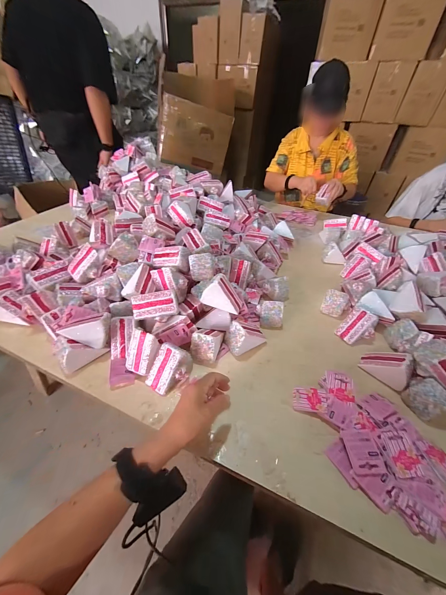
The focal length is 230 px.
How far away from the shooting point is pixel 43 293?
19.74 inches

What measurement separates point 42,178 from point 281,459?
2750 millimetres

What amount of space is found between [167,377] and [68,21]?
1.652 meters

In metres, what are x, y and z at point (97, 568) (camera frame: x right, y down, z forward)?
(-0.368, 0.796, 0.674)

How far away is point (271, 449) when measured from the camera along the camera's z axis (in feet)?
1.256

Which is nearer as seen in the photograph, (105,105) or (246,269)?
(246,269)

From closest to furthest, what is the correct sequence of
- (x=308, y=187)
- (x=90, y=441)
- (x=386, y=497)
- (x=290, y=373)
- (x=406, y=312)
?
(x=386, y=497) < (x=290, y=373) < (x=406, y=312) < (x=90, y=441) < (x=308, y=187)

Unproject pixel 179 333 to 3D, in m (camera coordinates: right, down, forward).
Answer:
(-0.091, 0.076, 0.478)

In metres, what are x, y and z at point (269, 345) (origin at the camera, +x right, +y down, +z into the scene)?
(0.110, 0.114, 0.545)

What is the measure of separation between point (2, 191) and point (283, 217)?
7.534 ft

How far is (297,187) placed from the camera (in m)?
1.135

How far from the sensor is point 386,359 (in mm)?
483

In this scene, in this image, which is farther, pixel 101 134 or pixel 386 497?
pixel 101 134

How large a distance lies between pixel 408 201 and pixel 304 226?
623mm

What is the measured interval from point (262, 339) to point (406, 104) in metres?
2.265

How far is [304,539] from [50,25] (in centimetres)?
236.7

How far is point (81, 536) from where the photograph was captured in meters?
0.247

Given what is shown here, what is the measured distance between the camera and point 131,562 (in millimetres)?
713

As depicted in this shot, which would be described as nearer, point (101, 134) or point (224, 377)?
point (224, 377)

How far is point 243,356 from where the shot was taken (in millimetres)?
509

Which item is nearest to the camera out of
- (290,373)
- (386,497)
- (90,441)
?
(386,497)

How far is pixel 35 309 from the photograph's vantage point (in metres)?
0.498

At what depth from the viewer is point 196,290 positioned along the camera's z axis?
547 millimetres
